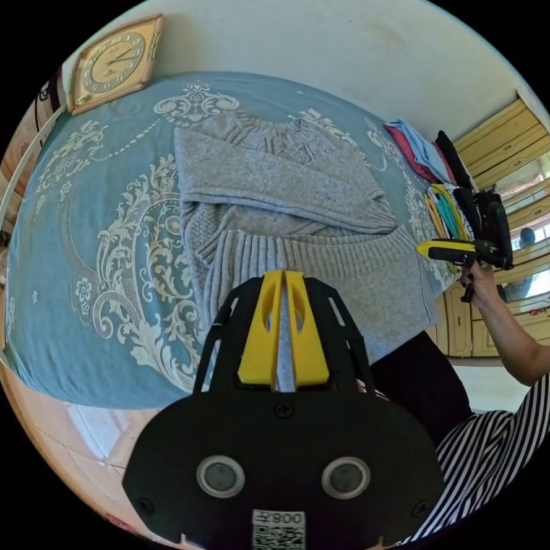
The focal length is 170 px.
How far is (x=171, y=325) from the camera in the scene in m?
0.184

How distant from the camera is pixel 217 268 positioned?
19.3 centimetres

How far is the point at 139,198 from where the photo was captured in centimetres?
20.4

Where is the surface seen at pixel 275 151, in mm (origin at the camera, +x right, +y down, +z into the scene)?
(-2, -229, 277)

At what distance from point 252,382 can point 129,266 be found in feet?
0.751

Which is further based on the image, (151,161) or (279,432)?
(151,161)

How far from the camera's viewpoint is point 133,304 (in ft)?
0.580

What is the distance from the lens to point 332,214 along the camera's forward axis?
0.867ft

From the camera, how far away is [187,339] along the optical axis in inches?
7.35

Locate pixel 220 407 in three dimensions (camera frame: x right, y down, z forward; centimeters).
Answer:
(-1.9, 4.4, 4.6)

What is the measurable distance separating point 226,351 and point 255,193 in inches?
8.39

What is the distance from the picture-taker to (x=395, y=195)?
15.75 inches

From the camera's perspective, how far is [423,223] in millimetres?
428

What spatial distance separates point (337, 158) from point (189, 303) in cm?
41.2

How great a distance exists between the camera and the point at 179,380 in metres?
0.172

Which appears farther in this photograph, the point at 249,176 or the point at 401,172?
the point at 401,172

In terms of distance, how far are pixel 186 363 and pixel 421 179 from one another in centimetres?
98.0

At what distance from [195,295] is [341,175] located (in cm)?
34.9

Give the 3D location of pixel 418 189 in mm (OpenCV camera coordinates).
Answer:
(555, -340, 483)

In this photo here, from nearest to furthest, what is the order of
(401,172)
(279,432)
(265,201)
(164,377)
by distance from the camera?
1. (279,432)
2. (164,377)
3. (265,201)
4. (401,172)

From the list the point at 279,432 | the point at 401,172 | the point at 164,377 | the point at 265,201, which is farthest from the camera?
the point at 401,172

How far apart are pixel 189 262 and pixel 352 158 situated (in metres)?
0.427

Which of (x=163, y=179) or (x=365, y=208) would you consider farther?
(x=365, y=208)
